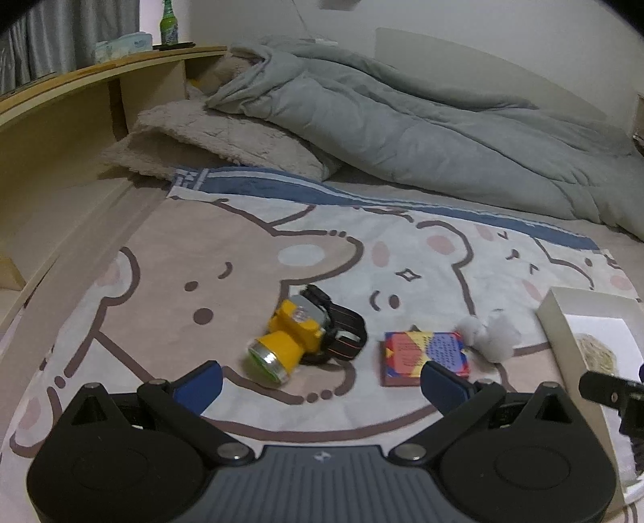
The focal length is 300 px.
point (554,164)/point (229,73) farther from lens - Point (554,164)
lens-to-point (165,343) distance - 29.2 centimeters
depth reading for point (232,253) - 41.8 centimeters
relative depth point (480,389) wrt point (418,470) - 3.8 centimeters
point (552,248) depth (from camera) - 47.2 centimeters
